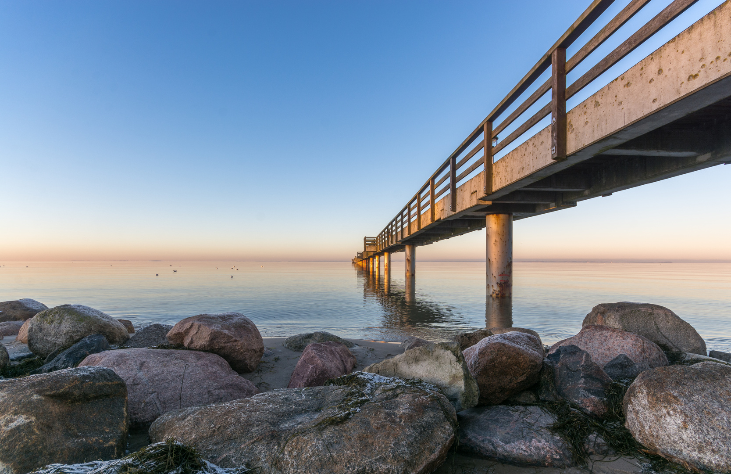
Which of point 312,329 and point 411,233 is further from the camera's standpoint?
point 411,233

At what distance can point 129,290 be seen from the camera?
84.0 feet

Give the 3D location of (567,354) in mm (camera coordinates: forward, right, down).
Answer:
(4121, 2460, 1432)

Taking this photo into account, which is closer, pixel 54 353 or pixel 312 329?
pixel 54 353

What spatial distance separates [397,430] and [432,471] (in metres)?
0.41

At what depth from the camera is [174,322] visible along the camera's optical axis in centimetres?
1313

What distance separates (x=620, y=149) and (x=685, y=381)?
401cm

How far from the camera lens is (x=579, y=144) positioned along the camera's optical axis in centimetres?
555

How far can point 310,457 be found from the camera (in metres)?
2.36

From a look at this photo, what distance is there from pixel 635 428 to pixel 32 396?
17.3 ft

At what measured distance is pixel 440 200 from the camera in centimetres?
1313

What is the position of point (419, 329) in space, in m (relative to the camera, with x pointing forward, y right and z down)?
(11.52, 1.83, 3.14)

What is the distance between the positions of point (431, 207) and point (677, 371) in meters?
11.0

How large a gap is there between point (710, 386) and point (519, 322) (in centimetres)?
1017

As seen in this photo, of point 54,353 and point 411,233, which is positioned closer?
point 54,353

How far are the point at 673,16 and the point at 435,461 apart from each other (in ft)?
17.4

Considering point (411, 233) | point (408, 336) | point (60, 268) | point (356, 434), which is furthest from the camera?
point (60, 268)

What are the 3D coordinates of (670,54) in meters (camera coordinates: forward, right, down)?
(3.93, 3.53, -2.11)

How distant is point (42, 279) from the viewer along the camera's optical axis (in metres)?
37.1

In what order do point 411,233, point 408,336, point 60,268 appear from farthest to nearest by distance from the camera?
point 60,268 → point 411,233 → point 408,336

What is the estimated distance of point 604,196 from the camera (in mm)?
8617

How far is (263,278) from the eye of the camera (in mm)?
40812

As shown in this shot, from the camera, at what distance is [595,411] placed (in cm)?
348
